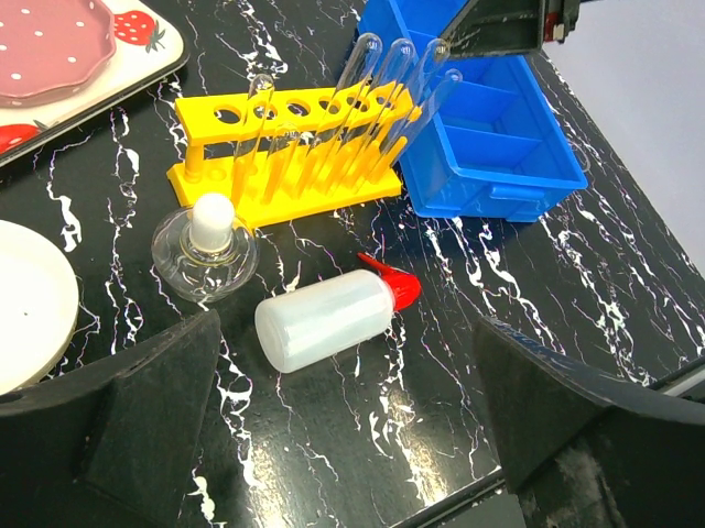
**If a banner gradually covered the image from the bottom up, which of the red cap seen at <404, 286> or the test tube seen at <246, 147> would be hidden first?**
the red cap

**If the red cap seen at <404, 286> were pushed toward the right edge of the photo, would it get horizontally farther from the test tube?**
yes

